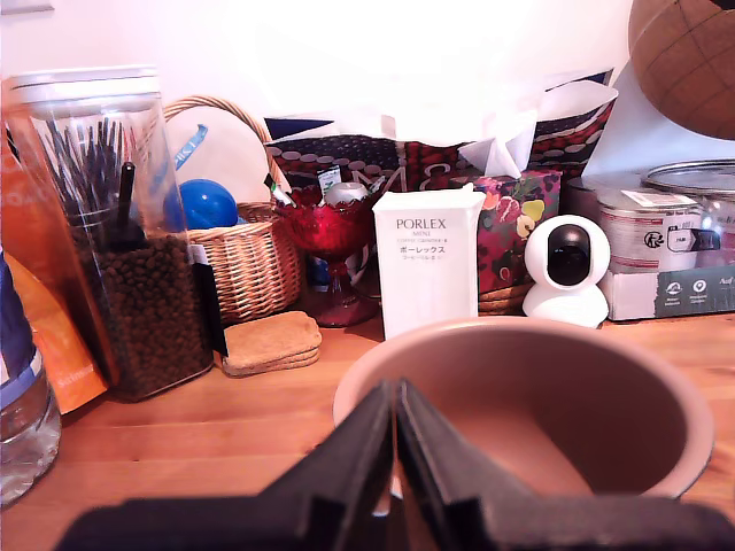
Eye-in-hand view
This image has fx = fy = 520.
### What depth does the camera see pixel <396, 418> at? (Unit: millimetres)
I'd estimate 114 millimetres.

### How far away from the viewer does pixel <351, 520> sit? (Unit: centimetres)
About 7.8 centimetres.

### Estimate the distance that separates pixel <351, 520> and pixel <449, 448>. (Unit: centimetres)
2.4 centimetres

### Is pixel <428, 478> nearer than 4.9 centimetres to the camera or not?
No.

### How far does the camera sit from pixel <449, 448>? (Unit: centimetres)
9.4 centimetres from the camera.

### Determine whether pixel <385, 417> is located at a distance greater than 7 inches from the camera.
No.

